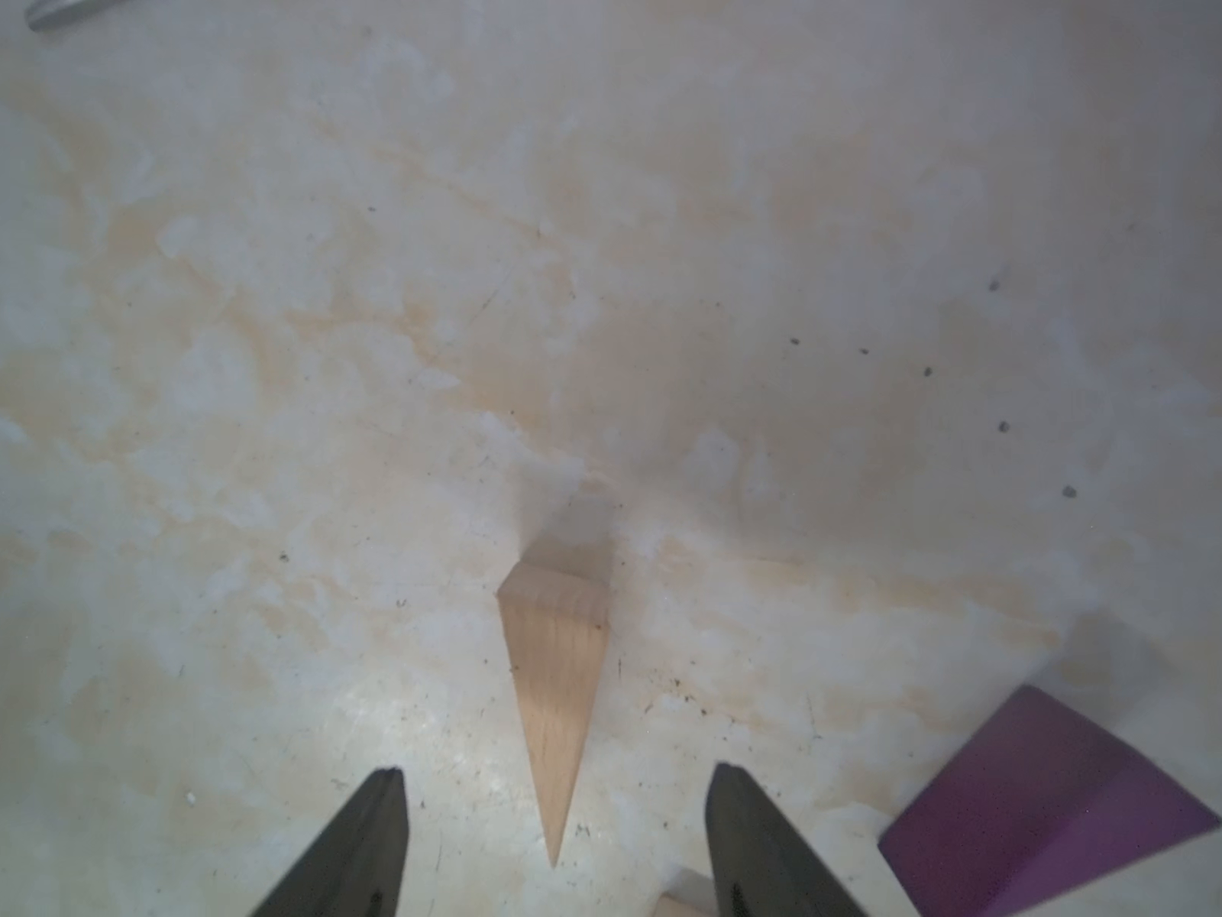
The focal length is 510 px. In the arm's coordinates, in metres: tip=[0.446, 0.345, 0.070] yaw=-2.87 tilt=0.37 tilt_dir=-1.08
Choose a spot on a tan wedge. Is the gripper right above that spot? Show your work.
Tan wedge: at (552, 675)
Where the gripper would land: (576, 686)
Gap right in the image ≈ -0.006 m
Gap up in the image ≈ 0.002 m
Image right, in the arm's axes = (cos(yaw), sin(yaw)) = (cos(-2.87), sin(-2.87)) = (-0.963, -0.268)
Image up, in the arm's axes = (-sin(yaw), cos(yaw)) = (0.268, -0.963)
Move = gap right · image right + gap up · image up = -0.006 · (-0.963, -0.268) + 0.002 · (0.268, -0.963) = (0.006, 0.000) m
New position = tip + move = (0.446, 0.345) + (0.006, 0.000) = (0.452, 0.345) m
Distance to move = √(0.006² + 0.000²) = 0.006 m
Lined up (within 0.02 m)? 0.006 < 0.02, so yes
